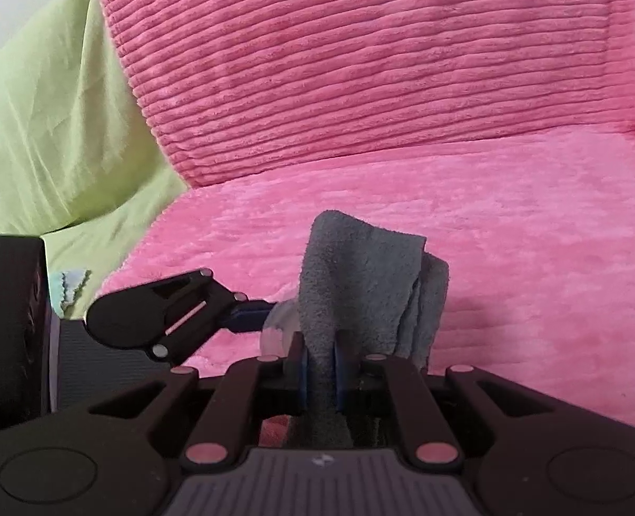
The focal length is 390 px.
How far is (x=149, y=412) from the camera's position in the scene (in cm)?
6.6

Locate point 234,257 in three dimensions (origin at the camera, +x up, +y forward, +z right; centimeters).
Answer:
(0.1, 42.9, -9.3)

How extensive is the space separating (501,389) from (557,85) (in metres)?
0.552

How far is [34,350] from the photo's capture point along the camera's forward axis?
0.117m

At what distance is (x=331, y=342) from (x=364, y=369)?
0.032m

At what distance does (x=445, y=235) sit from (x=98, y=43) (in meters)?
0.607

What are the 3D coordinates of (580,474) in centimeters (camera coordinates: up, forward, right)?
(-3.5, 4.4, 4.1)

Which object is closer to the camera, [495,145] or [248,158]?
[495,145]

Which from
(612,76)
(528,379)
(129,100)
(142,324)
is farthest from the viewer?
(129,100)

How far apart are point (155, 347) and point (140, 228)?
0.524 m

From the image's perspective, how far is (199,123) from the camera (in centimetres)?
55.1

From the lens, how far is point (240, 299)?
0.229 metres

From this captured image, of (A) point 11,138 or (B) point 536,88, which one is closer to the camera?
(B) point 536,88

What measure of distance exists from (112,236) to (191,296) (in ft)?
1.730

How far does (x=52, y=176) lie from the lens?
0.663m

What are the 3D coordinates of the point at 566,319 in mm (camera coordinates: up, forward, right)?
(-48, 250, 188)

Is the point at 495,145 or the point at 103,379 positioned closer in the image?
the point at 103,379

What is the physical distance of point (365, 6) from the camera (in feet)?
1.402

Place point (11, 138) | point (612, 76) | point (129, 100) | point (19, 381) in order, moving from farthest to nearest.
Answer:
point (11, 138), point (129, 100), point (612, 76), point (19, 381)

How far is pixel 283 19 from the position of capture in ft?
1.453

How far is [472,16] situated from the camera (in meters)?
0.414

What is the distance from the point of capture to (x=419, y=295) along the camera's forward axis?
0.170 meters

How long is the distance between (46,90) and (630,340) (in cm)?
91.6
